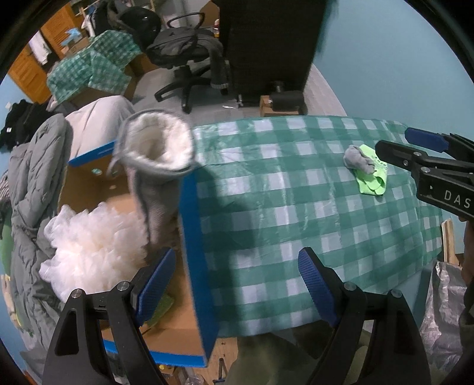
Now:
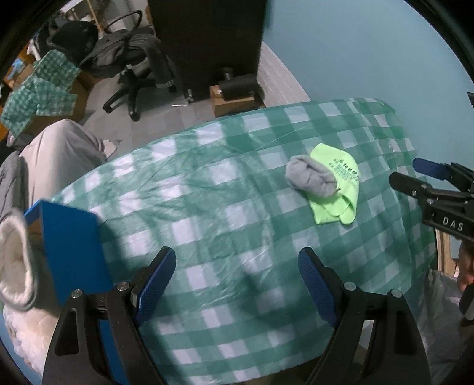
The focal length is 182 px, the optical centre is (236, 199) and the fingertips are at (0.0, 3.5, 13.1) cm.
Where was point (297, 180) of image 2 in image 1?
[352, 158]
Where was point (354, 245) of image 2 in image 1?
[383, 214]
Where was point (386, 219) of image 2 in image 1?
[404, 204]
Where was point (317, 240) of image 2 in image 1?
[361, 204]
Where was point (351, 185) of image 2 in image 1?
[383, 171]
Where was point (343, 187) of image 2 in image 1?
[377, 172]
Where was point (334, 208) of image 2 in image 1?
[371, 185]
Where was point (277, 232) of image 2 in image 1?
[337, 192]
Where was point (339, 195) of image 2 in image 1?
[374, 177]
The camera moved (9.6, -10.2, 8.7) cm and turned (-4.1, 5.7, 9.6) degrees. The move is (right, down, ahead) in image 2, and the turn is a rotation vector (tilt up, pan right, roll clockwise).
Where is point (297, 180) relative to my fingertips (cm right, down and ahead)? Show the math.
Match in image 1: (352, 158)
Lens distortion: too large to triangulate
Depth ≈ 19.5 cm
Right of the camera ≈ 6.8 cm
Down from the camera ≈ -2.2 cm
Offset = (right, down, depth) − fingertips = (6.8, -2.2, 19.5) − (0.0, 3.5, 13.1) = (6.8, -5.7, 6.4) cm
Would the fingertips close on that exact spot? no
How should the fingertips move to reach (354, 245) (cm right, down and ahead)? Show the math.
Match in image 1: (383, 214)
Lens distortion: too large to triangulate
Depth ≈ 21.5 cm
Right of the camera ≈ 16.9 cm
Down from the camera ≈ 6.5 cm
Offset = (right, down, depth) − fingertips = (16.9, 6.5, 21.5) − (0.0, 3.5, 13.1) = (16.9, 3.0, 8.4) cm
Would the fingertips close on that exact spot? no
